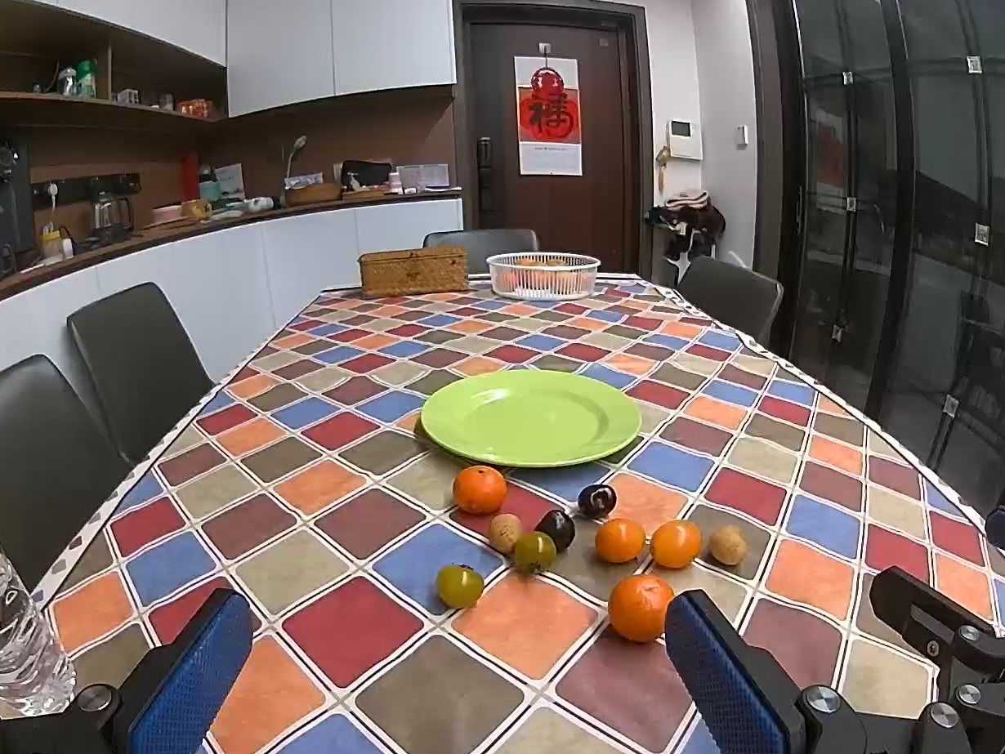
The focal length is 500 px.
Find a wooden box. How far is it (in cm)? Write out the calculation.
Location: (439, 269)
Opposite edges: (361, 274), (466, 267)
Size in the image = √((466 - 361)² + (274 - 267)²) = 105 px
Physical size ≈ 24.6 cm
Depth = focal length × physical size / size in the image = 500 × 24.6 / 105 = 117.1 cm
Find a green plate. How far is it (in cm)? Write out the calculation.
Location: (506, 417)
Opposite edges: (421, 418), (640, 418)
Size in the image = 640 - 421 = 219 px
Physical size ≈ 21.8 cm
Depth = focal length × physical size / size in the image = 500 × 21.8 / 219 = 49.8 cm
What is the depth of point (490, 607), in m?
0.300
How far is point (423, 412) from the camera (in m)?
0.501
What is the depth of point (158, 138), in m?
1.602
